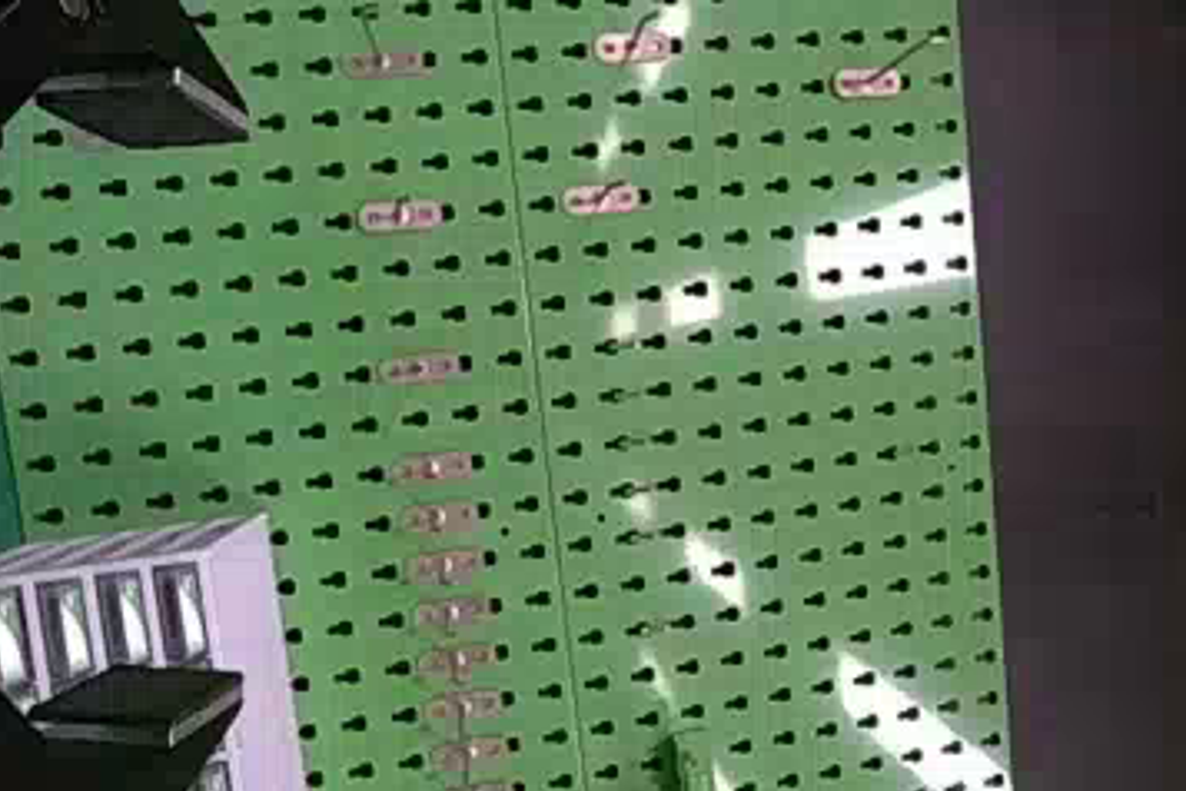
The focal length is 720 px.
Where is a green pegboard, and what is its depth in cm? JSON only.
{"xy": [715, 407], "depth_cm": 75.7}
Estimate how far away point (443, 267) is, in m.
0.73
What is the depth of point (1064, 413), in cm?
185.7
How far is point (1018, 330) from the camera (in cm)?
182.1
